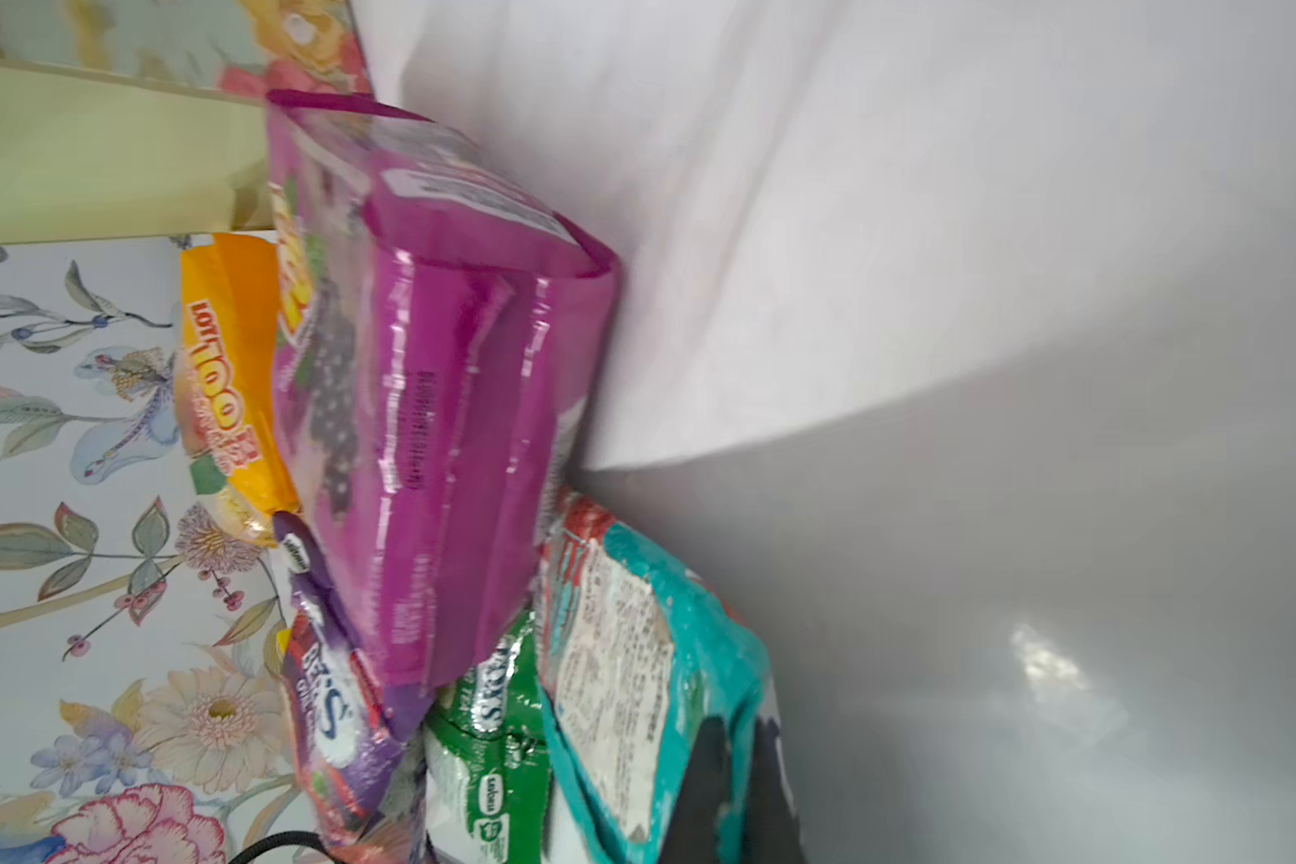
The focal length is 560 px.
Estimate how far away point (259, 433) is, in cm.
26.5
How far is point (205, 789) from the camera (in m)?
0.587
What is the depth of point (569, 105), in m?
0.173
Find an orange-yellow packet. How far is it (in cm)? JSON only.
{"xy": [230, 271], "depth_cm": 27.3}
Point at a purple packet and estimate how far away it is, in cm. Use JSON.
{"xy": [448, 292], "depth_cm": 12.5}
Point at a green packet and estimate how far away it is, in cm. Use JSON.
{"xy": [487, 734], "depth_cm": 23.6}
